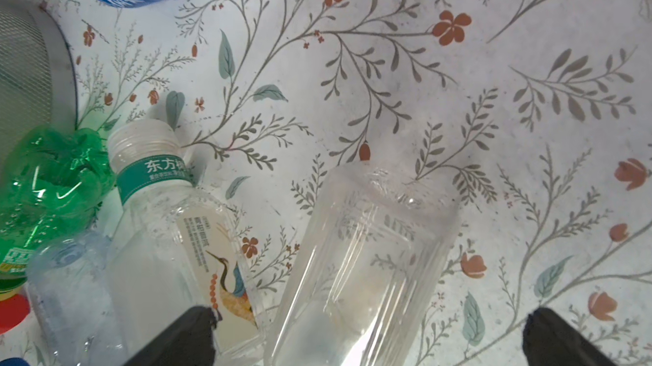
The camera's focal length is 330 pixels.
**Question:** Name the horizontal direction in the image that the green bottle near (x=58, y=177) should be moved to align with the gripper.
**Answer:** right

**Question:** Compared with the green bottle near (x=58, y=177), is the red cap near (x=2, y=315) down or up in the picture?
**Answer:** down

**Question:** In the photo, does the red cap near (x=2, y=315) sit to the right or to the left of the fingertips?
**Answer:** left

